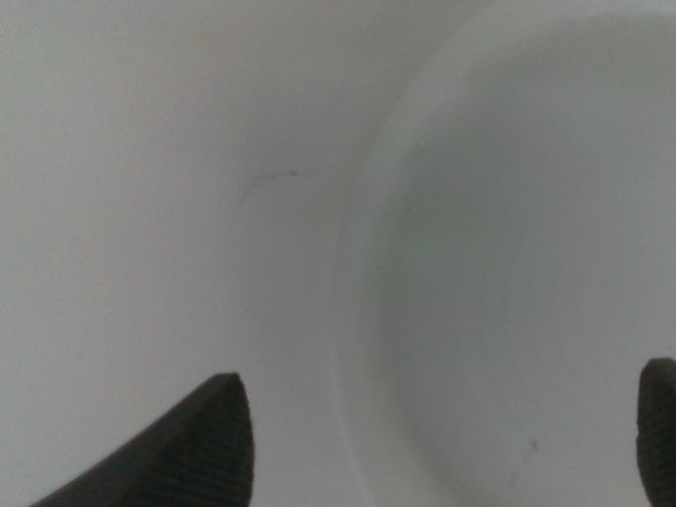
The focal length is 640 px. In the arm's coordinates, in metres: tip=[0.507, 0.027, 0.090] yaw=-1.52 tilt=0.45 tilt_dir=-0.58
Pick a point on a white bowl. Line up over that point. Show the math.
White bowl: pixel (624, 241)
Where the gripper would land: (386, 369)
Offset right in the picture: about 0.071 m
Offset up in the picture: about 0.033 m
Picture right, in the arm's axes = (cos(yaw), sin(yaw)) = (cos(-1.52), sin(-1.52)) = (0.051, -0.999)
Picture up, in the arm's axes = (-sin(yaw), cos(yaw)) = (0.999, 0.051)
Move = offset right * picture right + offset up * picture up = 0.071 * (0.051, -0.999) + 0.033 * (0.999, 0.051) = (0.037, -0.069) m
Target = tip + move = (0.507, 0.027) + (0.037, -0.069) = (0.544, -0.042) m
Length of the move = sqrt(0.037^2 + (-0.069)^2) = 0.078 m
Lined up already (within 0.02 m)? 0.078 >= 0.02, so no
